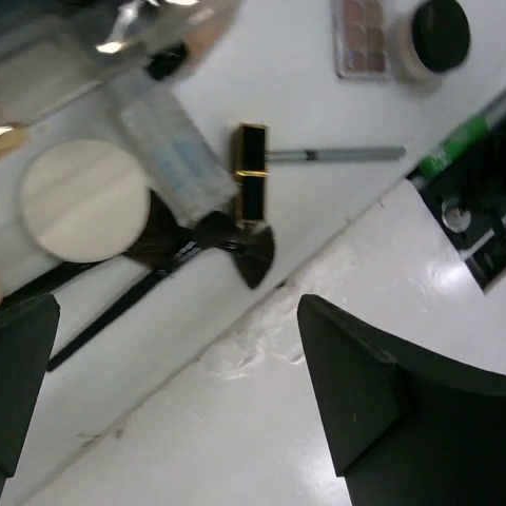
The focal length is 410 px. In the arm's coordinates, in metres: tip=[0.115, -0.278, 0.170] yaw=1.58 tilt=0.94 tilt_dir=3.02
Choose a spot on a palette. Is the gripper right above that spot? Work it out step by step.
Palette: at (359, 20)
Where the gripper would land: (151, 288)
Error right in the image ≈ 0.174 m
Error up in the image ≈ 0.225 m
Image right, in the arm's axes = (cos(yaw), sin(yaw)) = (cos(1.58), sin(1.58)) = (-0.009, 1.000)
Image up, in the arm's axes = (-sin(yaw), cos(yaw)) = (-1.000, -0.009)
Move = error right * image right + error up * image up = 0.174 * (-0.009, 1.000) + 0.225 * (-1.000, -0.009) = (-0.227, 0.172) m
New position = tip + move = (0.115, -0.278) + (-0.227, 0.172) = (-0.112, -0.106) m
Distance to move = sqrt((-0.227)^2 + 0.172^2) = 0.285 m
Lined up (within 0.02 m)? 0.285 >= 0.02, so no
